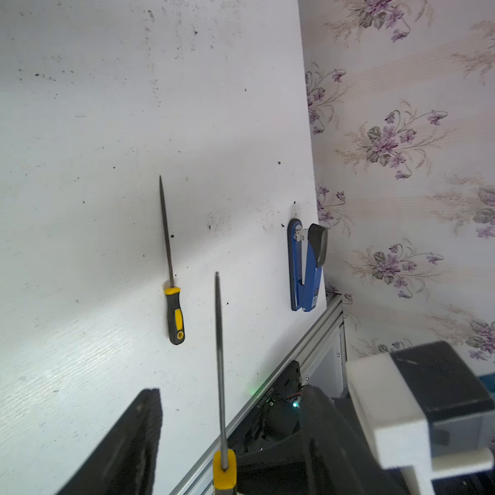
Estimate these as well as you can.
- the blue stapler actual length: 0.138 m
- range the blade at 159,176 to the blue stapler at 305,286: 0.317 m
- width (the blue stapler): 0.058 m
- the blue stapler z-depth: 0.494 m
